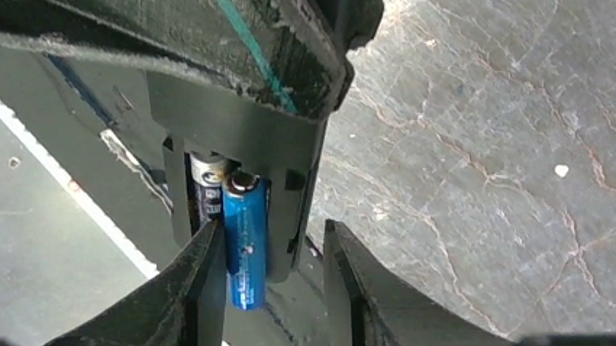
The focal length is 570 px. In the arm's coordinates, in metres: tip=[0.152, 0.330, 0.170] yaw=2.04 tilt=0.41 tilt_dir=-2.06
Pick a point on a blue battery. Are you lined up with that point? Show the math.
Blue battery: pixel (244, 242)
Going straight down, the gripper lands at: (272, 227)
Gap right in the image ≈ -0.005 m
Gap up in the image ≈ 0.001 m
Image right, in the arm's axes = (cos(yaw), sin(yaw)) = (cos(2.04), sin(2.04)) = (-0.452, 0.892)
Image up, in the arm's axes = (-sin(yaw), cos(yaw)) = (-0.892, -0.452)
Move = gap right · image right + gap up · image up = -0.005 · (-0.452, 0.892) + 0.001 · (-0.892, -0.452) = (0.001, -0.005) m
Target = tip + move = (0.152, 0.330) + (0.001, -0.005) = (0.153, 0.325) m
Distance to move = √(0.001² + (-0.005)²) = 0.005 m
Lined up (within 0.02 m)? 0.005 < 0.02, so yes
